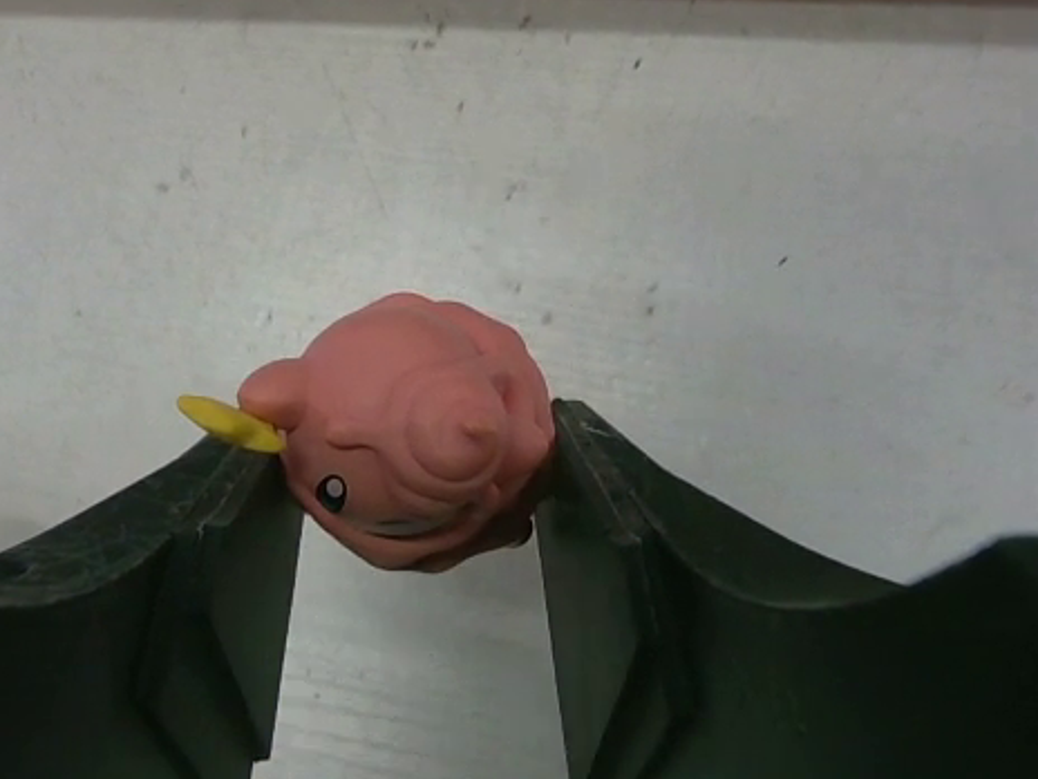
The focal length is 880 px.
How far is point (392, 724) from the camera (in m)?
0.197
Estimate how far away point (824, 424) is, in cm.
19.7
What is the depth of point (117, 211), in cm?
23.9
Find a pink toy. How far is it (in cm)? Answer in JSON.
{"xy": [412, 410], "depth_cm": 9.1}
